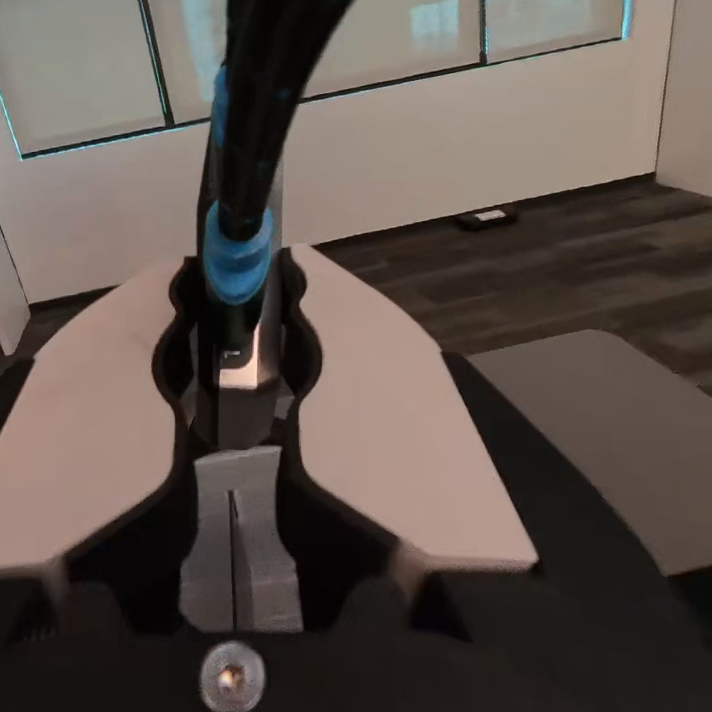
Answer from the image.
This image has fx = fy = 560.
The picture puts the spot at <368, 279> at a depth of 256.5 cm.
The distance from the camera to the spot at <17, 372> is 8.2 cm.
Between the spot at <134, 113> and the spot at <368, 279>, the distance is 132.2 cm.
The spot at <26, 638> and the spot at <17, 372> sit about 4.1 cm from each other.
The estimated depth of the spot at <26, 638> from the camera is 5.8 cm.
